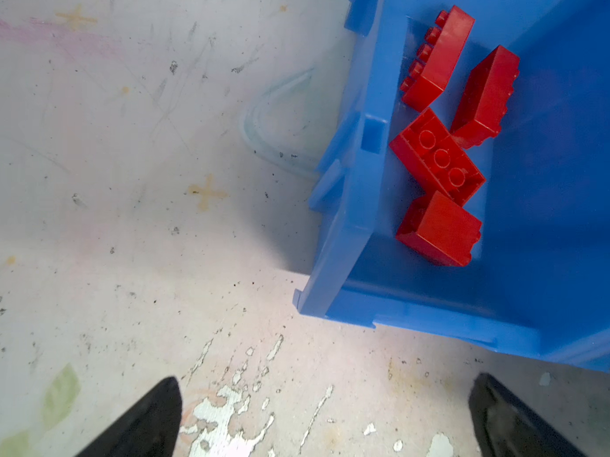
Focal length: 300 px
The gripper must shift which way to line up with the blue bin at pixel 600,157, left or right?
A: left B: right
B
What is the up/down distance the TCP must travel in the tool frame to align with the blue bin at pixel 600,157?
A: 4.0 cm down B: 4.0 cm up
B
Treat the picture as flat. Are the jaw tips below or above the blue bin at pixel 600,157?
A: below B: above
A
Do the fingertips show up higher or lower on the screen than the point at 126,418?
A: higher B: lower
A
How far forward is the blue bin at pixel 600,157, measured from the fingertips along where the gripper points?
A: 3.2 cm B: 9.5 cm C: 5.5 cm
B
